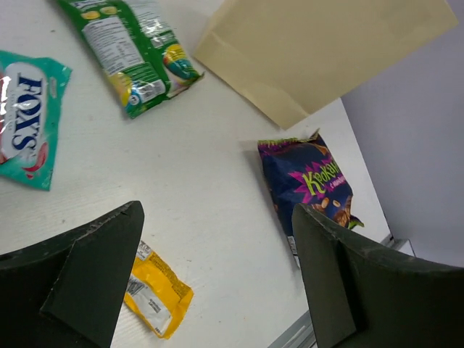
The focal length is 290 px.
Relative to the jaws, the side-to-side position of the teal pouch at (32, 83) is 7.1 inches left.
Measured along the approach axis, the fingertips are short of the paper bag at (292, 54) by 12.0 inches.
Along where the gripper points, the separation between its tips and the teal pouch is 6.2 inches.
Measured against the claw, the paper bag lies right.
